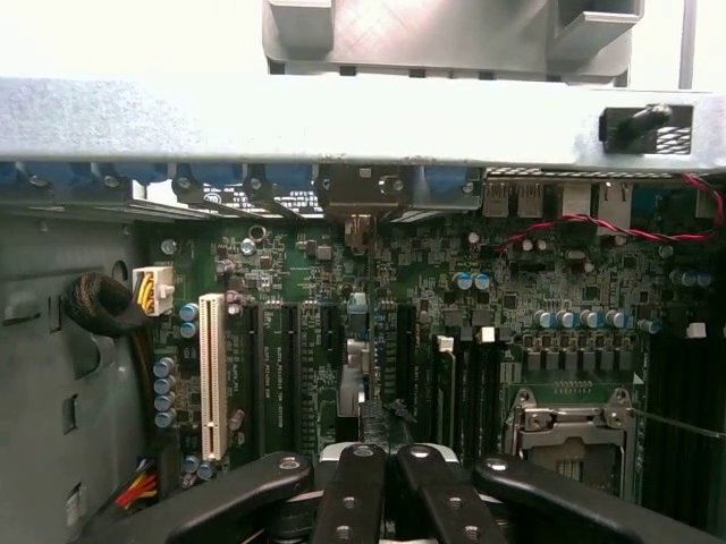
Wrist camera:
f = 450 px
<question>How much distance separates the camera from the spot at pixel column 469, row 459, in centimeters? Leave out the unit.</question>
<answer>24.6</answer>
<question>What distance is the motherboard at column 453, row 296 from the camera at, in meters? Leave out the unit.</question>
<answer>0.242</answer>
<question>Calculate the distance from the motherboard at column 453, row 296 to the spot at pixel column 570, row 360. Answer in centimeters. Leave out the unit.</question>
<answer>7.4</answer>
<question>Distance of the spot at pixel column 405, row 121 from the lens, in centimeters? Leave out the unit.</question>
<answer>8.8</answer>
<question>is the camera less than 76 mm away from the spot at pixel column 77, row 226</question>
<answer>No</answer>
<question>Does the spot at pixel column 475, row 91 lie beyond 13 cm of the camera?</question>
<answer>No</answer>
